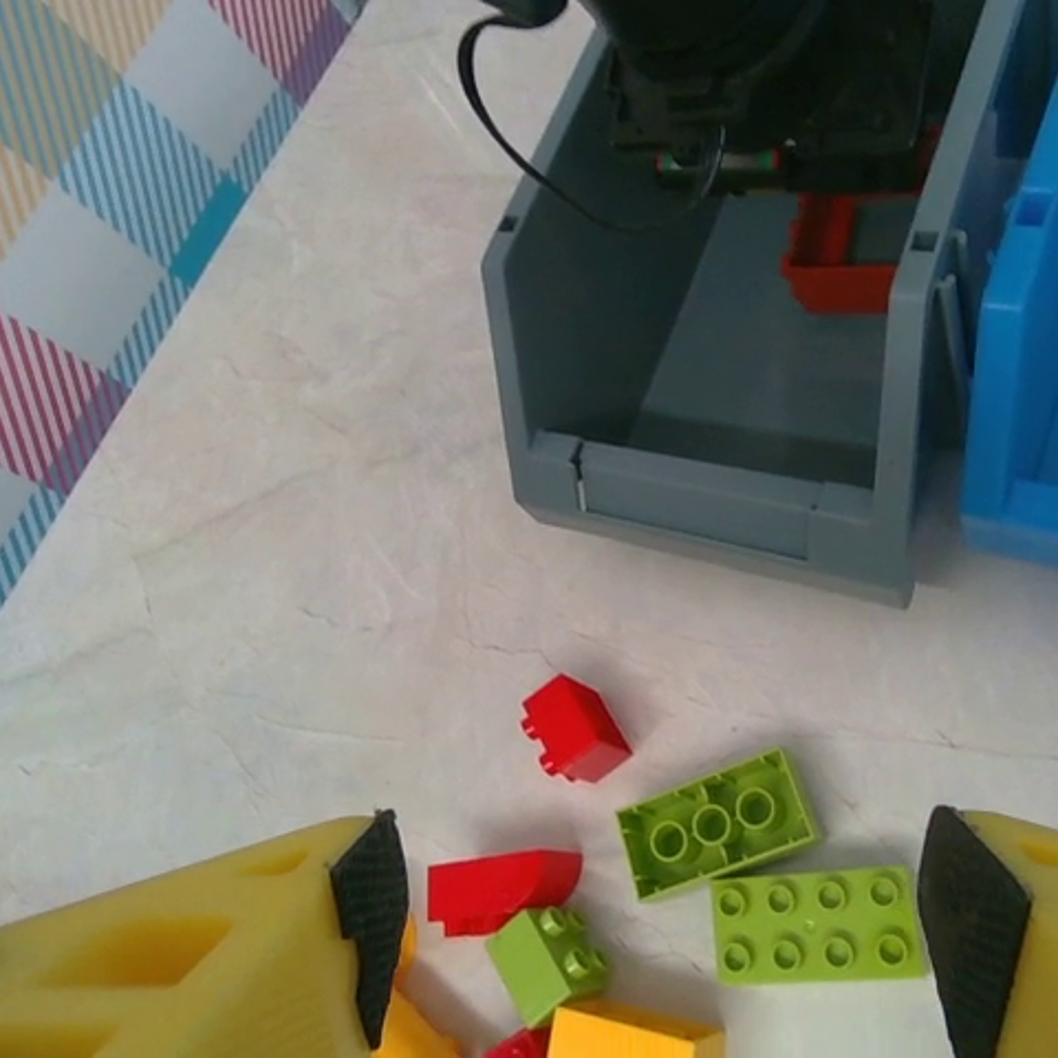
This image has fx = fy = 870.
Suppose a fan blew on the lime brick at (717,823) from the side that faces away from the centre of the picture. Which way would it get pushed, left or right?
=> left
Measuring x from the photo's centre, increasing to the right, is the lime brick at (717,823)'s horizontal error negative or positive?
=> positive
